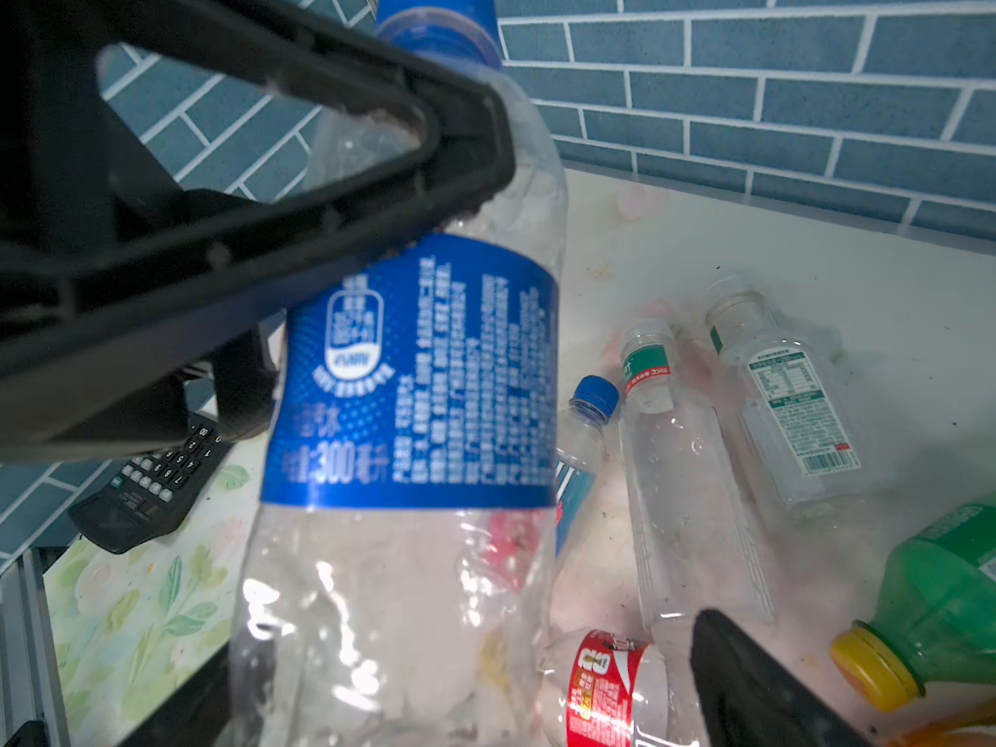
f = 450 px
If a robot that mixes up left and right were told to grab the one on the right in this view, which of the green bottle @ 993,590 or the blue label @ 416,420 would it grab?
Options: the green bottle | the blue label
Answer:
the blue label
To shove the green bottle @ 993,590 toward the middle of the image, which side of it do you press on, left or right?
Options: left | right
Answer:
right
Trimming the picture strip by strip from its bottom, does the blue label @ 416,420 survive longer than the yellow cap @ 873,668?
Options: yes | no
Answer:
yes
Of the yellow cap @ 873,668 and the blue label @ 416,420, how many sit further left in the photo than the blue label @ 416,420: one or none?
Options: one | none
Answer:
none
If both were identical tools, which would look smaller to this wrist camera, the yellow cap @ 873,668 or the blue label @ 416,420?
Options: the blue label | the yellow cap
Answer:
the yellow cap
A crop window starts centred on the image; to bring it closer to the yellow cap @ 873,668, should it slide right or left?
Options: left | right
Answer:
right
